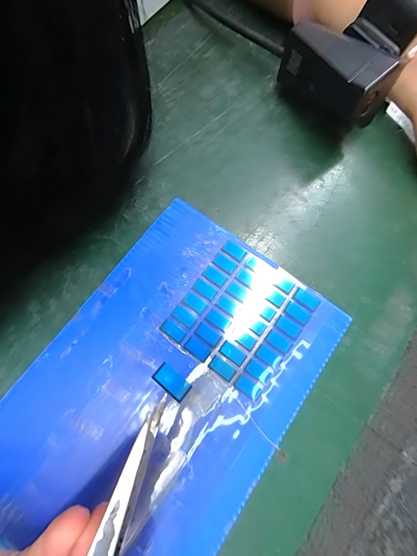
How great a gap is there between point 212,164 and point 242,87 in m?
0.071

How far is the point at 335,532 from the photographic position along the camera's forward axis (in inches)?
4.93

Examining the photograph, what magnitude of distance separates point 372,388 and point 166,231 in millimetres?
145

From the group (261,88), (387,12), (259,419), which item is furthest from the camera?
(261,88)

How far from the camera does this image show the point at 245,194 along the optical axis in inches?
6.53

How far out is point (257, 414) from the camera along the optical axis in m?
0.128

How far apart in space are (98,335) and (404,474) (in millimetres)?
173

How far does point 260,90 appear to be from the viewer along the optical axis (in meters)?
0.188

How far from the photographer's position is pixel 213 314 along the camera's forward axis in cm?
13.9

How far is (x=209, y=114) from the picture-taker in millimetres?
181

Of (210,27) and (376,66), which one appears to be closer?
(376,66)

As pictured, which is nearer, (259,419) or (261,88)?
(259,419)

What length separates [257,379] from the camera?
13.1 cm

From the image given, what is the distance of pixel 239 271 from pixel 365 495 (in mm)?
129

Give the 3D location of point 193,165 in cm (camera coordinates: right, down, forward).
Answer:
(-1.0, -7.4, 17.0)

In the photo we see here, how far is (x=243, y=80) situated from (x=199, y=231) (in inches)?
5.11

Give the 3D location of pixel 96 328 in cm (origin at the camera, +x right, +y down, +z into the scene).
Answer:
(-6.0, 2.7, 13.9)

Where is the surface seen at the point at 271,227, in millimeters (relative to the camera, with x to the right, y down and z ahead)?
(39, -31, 160)

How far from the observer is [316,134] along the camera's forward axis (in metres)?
0.174

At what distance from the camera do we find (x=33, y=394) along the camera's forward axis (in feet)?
0.431

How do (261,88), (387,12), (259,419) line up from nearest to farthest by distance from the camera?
(259,419)
(387,12)
(261,88)

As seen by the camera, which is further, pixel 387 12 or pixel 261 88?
pixel 261 88

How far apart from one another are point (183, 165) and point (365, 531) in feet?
0.732
